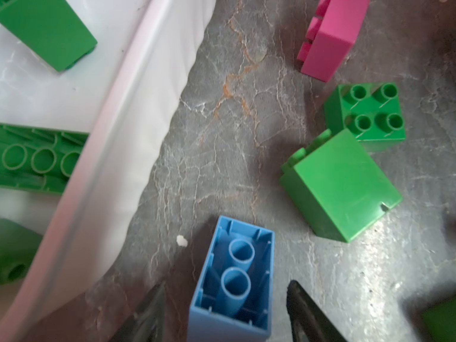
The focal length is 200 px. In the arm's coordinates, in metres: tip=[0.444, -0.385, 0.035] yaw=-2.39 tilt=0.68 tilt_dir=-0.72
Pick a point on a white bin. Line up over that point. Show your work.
White bin: at (115, 124)
Where the gripper would land: (224, 294)
Offset right in the image ~ -0.031 m
Offset up in the image ~ 0.059 m
Image right, in the arm's axes = (cos(yaw), sin(yaw)) = (cos(-2.39), sin(-2.39)) = (-0.731, -0.683)
Image up, in the arm's axes = (-sin(yaw), cos(yaw)) = (0.683, -0.731)
Move = offset right * image right + offset up * image up = -0.031 * (-0.731, -0.683) + 0.059 * (0.683, -0.731) = (0.063, -0.022) m
Goal = tip + move = (0.444, -0.385) + (0.063, -0.022) = (0.507, -0.407) m
Length of the move = sqrt(0.063**2 + (-0.022)**2) = 0.067 m
Lined up before moving (within 0.02 m)? 0.067 >= 0.02, so no
